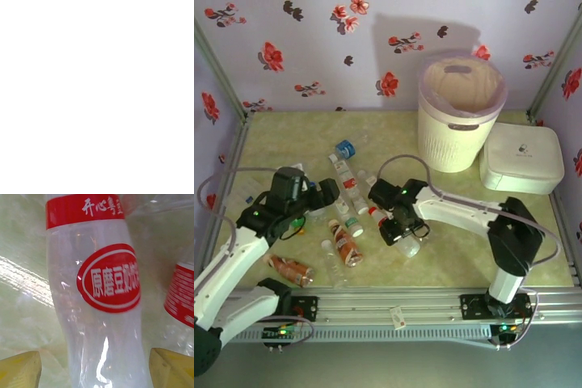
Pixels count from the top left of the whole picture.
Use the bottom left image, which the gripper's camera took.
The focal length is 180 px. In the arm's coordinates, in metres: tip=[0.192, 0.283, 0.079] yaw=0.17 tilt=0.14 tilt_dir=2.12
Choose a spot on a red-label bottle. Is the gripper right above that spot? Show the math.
Red-label bottle: at (97, 325)
Going straight down, the gripper lands at: (95, 358)
Gap right in the picture ≈ 0.001 m
Gap up in the picture ≈ 0.017 m
Picture right, in the arm's axes = (cos(yaw), sin(yaw)) = (cos(0.17), sin(0.17)) = (0.986, 0.169)
Picture up, in the arm's axes = (-sin(yaw), cos(yaw)) = (-0.169, 0.986)
Move = gap right × picture right + gap up × picture up = 0.001 × (0.986, 0.169) + 0.017 × (-0.169, 0.986) = (-0.002, 0.017) m
Goal = tip + move = (0.192, 0.283) + (-0.002, 0.017) = (0.190, 0.300) m
Length of the move = √((-0.002)² + 0.017²) = 0.017 m
Lined up (within 0.02 m)? 0.017 < 0.02, so yes
